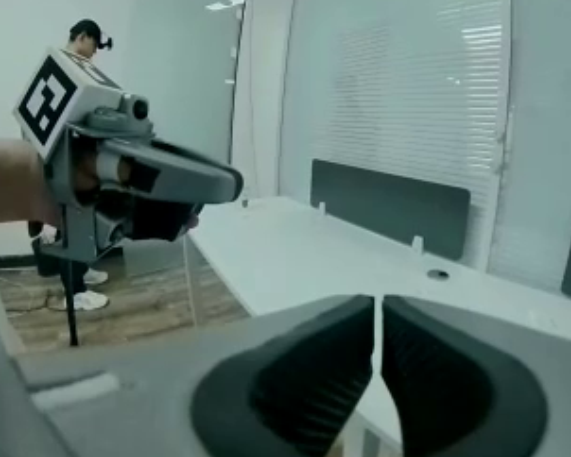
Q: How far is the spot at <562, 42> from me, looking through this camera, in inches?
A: Around 15.2in.
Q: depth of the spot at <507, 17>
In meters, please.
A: Around 0.482m.
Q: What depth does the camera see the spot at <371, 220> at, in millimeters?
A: Around 1057mm.
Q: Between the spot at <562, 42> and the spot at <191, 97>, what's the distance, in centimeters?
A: Around 251.7cm.
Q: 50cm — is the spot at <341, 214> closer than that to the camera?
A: No.
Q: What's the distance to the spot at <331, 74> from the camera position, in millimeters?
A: Around 1190mm.
